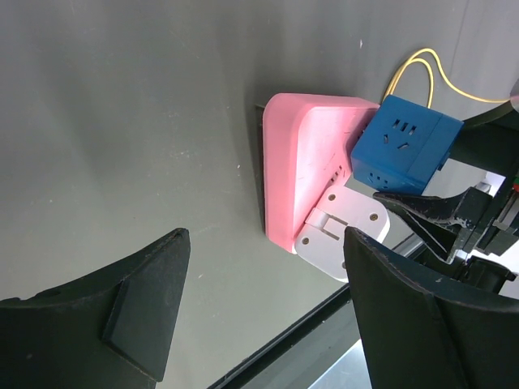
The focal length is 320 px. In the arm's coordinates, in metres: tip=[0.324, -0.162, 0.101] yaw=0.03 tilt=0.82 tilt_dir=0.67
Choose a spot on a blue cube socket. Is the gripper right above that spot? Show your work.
Blue cube socket: at (404, 145)
Going straight down, the gripper lands at: (182, 183)
Gap right in the picture ≈ 0.146 m
Gap up in the picture ≈ 0.015 m
Picture right, in the arm's axes = (cos(yaw), sin(yaw)) = (cos(0.03), sin(0.03)) = (1.000, 0.030)
Picture up, in the arm's axes = (-sin(yaw), cos(yaw)) = (-0.030, 1.000)
Move = gap right × picture right + gap up × picture up = 0.146 × (1.000, 0.030) + 0.015 × (-0.030, 1.000) = (0.146, 0.019) m
Target = tip + move = (0.324, -0.162) + (0.146, 0.019) = (0.470, -0.143) m
Length of the move = √(0.146² + 0.019²) = 0.147 m
Lined up (within 0.02 m)? 0.147 ≥ 0.02, so no
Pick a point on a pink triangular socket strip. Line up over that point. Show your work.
Pink triangular socket strip: at (312, 131)
Going straight down, the gripper lands at: (182, 183)
Gap right in the picture ≈ 0.073 m
Gap up in the picture ≈ 0.032 m
Picture right, in the arm's axes = (cos(yaw), sin(yaw)) = (cos(0.03), sin(0.03)) = (1.000, 0.030)
Picture up, in the arm's axes = (-sin(yaw), cos(yaw)) = (-0.030, 1.000)
Move = gap right × picture right + gap up × picture up = 0.073 × (1.000, 0.030) + 0.032 × (-0.030, 1.000) = (0.072, 0.034) m
Target = tip + move = (0.324, -0.162) + (0.072, 0.034) = (0.396, -0.128) m
Length of the move = √(0.072² + 0.034²) = 0.080 m
Already lined up (within 0.02 m)? 0.080 ≥ 0.02, so no
